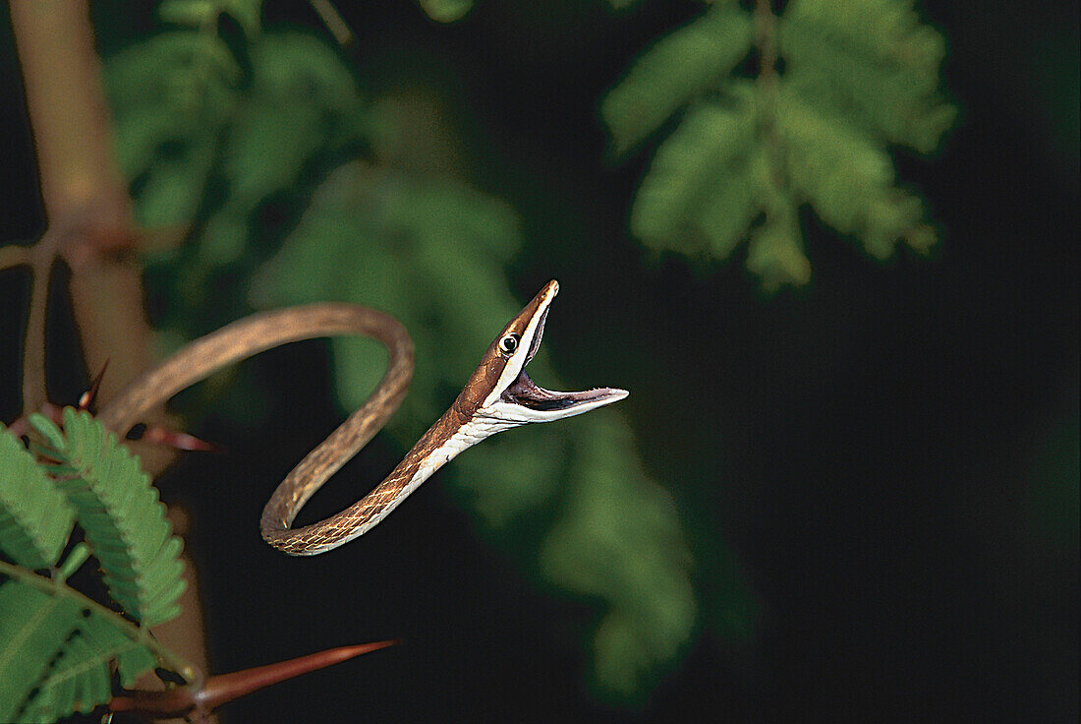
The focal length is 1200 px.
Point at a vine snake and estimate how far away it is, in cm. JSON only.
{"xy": [435, 450], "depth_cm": 24.0}
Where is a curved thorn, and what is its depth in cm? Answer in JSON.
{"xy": [234, 684], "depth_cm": 18.4}
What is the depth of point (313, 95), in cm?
35.5
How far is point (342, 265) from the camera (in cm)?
33.5
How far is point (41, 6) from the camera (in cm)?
25.5
